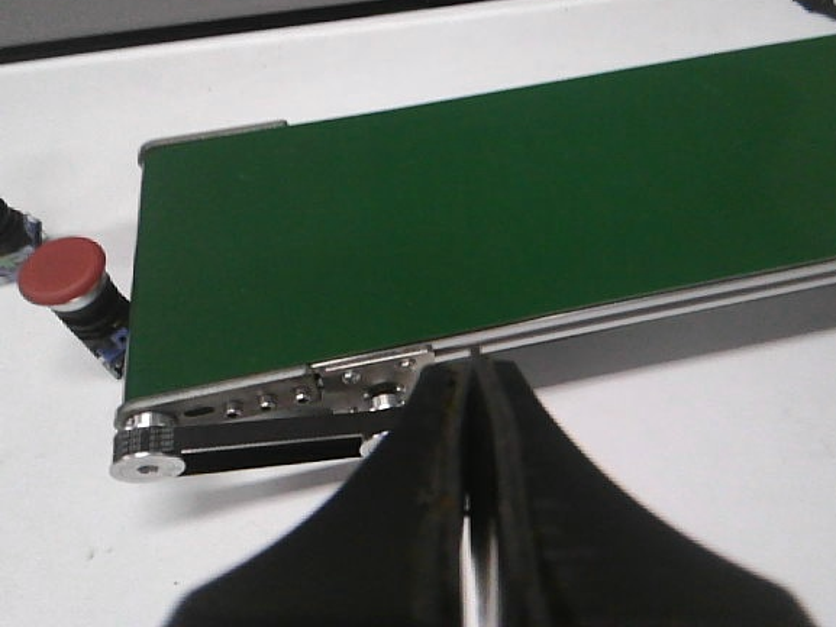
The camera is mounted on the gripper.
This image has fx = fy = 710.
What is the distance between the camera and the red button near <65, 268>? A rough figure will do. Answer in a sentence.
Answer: The red button near <65, 268> has a depth from the camera of 0.33 metres.
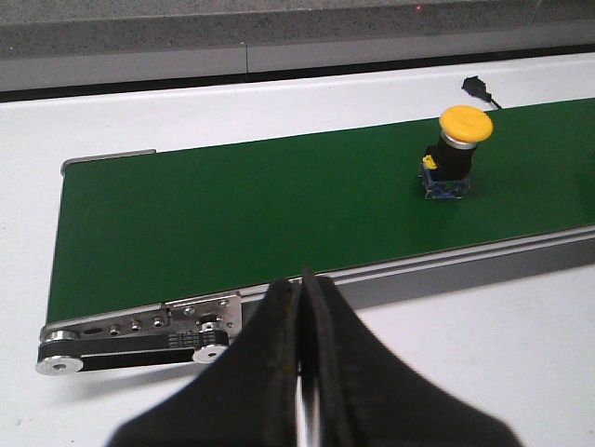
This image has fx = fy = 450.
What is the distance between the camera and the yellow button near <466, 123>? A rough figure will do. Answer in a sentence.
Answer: The yellow button near <466, 123> has a depth from the camera of 0.34 metres.
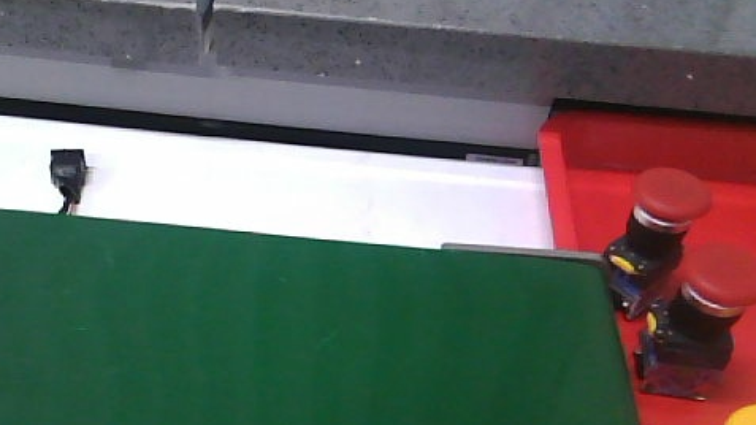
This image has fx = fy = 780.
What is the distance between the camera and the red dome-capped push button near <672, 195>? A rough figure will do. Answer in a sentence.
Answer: The red dome-capped push button near <672, 195> has a depth from the camera of 0.39 metres.
